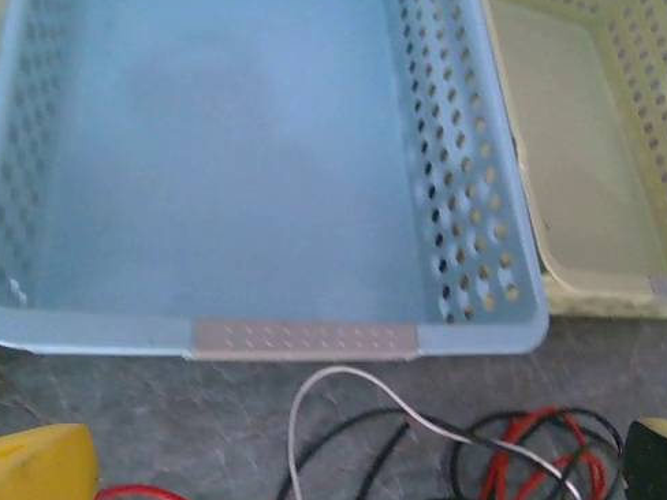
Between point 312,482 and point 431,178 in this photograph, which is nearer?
point 312,482

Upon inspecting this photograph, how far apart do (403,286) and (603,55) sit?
0.314m

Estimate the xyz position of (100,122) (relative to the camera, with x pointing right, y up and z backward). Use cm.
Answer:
(-11.5, 6.3, -26.7)

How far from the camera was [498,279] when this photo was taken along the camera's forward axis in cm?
24.5

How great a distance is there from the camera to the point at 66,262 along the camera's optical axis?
23.7 cm

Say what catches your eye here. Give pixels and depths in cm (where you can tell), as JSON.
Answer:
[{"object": "desk", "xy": [82, 392], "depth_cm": 22.4}, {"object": "cables", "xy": [496, 481]}, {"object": "grey ribbed strip", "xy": [306, 338], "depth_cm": 17.8}]

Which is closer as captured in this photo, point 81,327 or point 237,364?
point 81,327

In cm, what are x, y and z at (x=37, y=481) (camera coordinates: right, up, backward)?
(-4.4, -3.5, -8.1)

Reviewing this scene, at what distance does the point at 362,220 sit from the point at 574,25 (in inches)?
12.19

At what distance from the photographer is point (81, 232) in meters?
0.244

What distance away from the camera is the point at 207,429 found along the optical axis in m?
0.236

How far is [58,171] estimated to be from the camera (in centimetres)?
25.0

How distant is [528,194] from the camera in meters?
0.243

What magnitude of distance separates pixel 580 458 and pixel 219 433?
0.196m

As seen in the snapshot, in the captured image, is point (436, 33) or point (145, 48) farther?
point (436, 33)

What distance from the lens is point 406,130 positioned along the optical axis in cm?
33.2

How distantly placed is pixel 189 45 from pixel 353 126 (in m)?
0.104

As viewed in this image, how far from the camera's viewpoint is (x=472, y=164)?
0.888 ft
